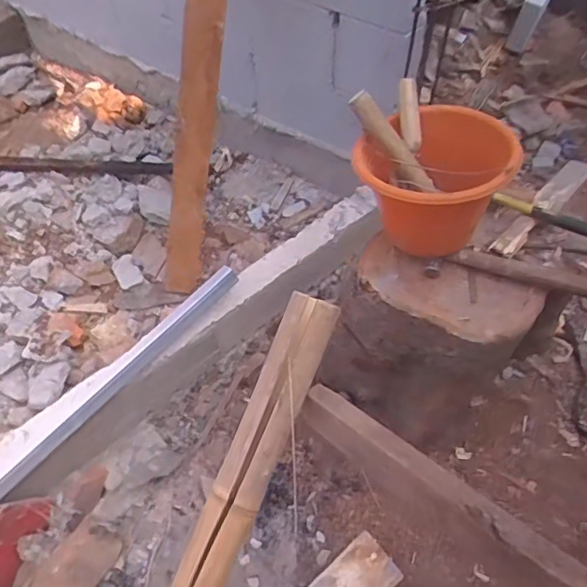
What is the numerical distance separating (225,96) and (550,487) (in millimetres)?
1378

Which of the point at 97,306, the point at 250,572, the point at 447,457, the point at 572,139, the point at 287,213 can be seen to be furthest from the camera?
the point at 572,139

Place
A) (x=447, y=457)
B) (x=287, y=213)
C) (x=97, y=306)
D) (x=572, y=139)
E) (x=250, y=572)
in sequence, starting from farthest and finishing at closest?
(x=572, y=139), (x=287, y=213), (x=97, y=306), (x=447, y=457), (x=250, y=572)

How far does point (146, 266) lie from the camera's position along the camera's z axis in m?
1.534

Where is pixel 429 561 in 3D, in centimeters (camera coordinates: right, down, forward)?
(28.9, 57.0, 116.3)

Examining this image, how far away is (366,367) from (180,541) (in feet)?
1.884

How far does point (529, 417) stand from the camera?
52.37 inches

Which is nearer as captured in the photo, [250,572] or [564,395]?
[250,572]

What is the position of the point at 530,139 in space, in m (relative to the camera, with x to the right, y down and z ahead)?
(0.861, -0.560, 1.986)

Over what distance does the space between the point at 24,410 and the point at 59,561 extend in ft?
1.142

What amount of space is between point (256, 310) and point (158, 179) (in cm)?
56.6

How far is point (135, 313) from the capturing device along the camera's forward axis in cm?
146.6

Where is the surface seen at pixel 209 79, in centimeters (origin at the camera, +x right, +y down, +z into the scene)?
(-17.9, -45.6, 116.2)

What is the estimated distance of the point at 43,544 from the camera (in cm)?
120.3

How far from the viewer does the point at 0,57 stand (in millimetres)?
2045

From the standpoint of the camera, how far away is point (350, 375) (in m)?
1.242

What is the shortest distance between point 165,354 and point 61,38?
1.449 metres

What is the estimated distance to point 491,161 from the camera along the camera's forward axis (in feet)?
2.994

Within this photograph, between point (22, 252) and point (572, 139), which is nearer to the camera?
point (22, 252)

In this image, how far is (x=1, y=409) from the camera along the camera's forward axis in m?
1.283

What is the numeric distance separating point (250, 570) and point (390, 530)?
319mm

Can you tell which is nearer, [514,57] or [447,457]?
[447,457]

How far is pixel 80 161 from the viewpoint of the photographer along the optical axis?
1.686m
